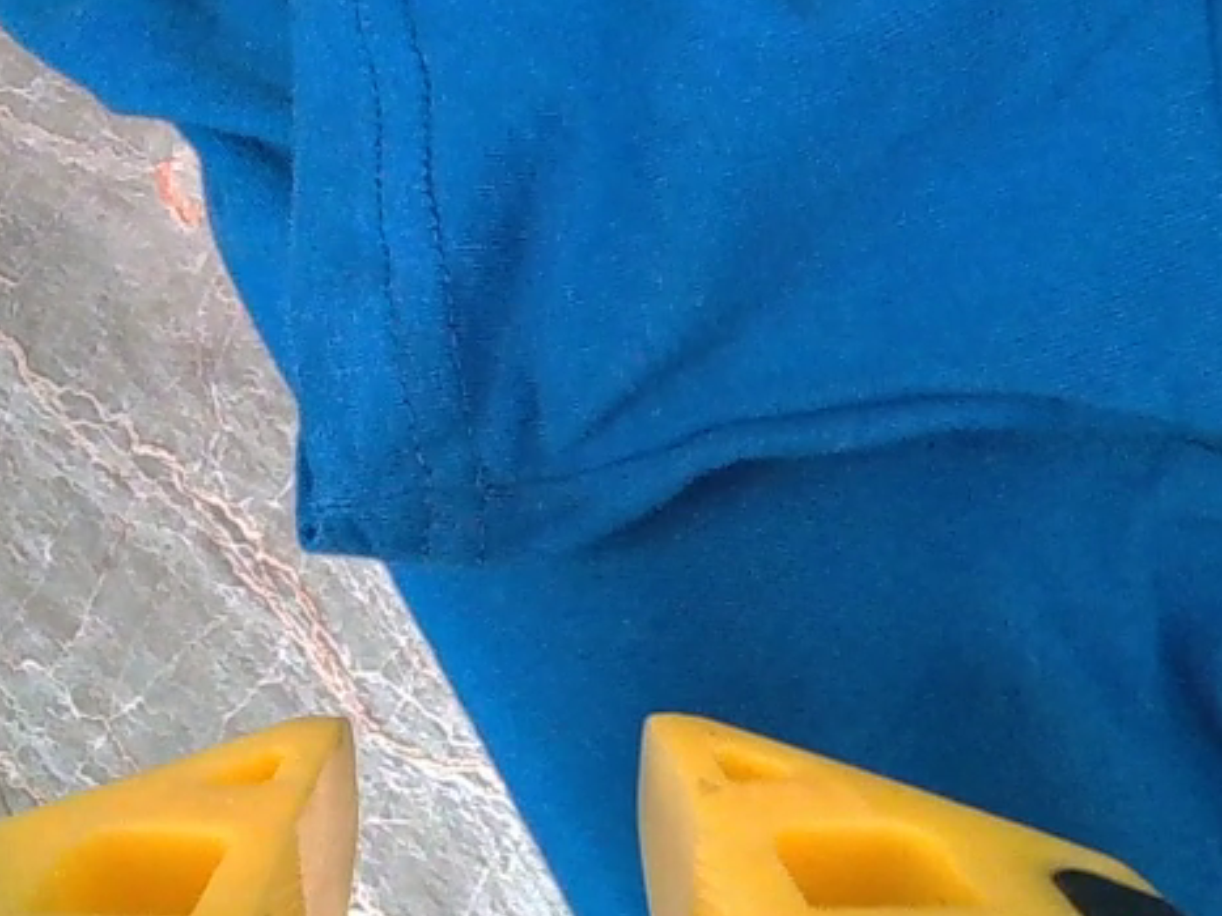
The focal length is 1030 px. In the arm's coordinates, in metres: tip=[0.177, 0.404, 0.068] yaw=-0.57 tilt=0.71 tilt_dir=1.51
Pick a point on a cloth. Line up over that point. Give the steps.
Cloth: at (817, 132)
Going straight down, the gripper lands at: (616, 702)
Gap right in the image ≈ 0.029 m
Gap up in the image ≈ 0.065 m
Image right, in the arm's axes = (cos(yaw), sin(yaw)) = (cos(-0.57), sin(-0.57)) = (0.842, -0.540)
Image up, in the arm's axes = (-sin(yaw), cos(yaw)) = (0.540, 0.842)
Move = gap right × image right + gap up × image up = 0.029 × (0.842, -0.540) + 0.065 × (0.540, 0.842) = (0.060, 0.039) m
Target = tip + move = (0.177, 0.404) + (0.060, 0.039) = (0.237, 0.443) m
Distance to move = √(0.060² + 0.039²) = 0.072 m
Lined up already (within 0.02 m)? 0.072 ≥ 0.02, so no
